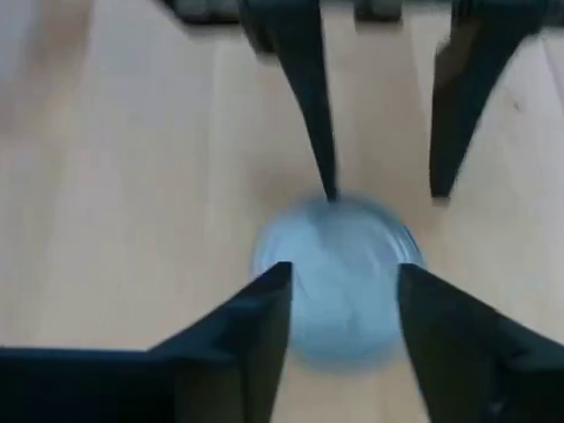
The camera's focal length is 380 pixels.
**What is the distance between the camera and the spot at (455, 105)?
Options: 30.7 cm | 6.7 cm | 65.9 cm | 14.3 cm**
14.3 cm

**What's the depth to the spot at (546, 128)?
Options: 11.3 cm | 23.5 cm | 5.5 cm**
23.5 cm

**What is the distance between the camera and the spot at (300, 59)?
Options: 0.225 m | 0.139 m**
0.139 m

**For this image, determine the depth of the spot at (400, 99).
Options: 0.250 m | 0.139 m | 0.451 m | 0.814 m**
0.250 m

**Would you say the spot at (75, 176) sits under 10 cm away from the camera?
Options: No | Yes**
No

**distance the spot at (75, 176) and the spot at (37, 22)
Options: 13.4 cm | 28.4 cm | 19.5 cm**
13.4 cm

